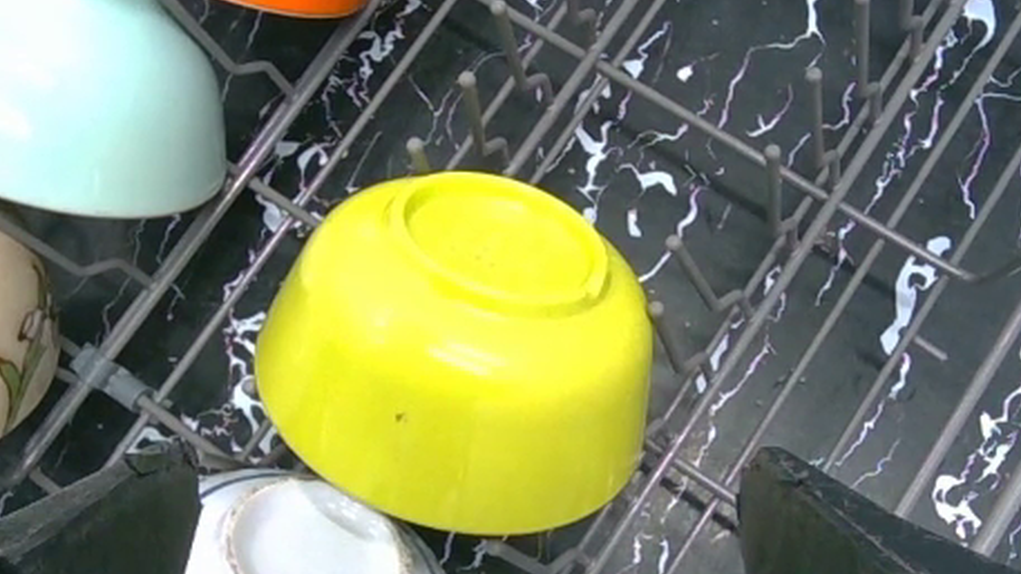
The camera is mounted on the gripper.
required jaw opening for the yellow bowl at (452, 356): 3.9 in
the dish rack at (926, 7) depth from viewpoint: 15.5 in
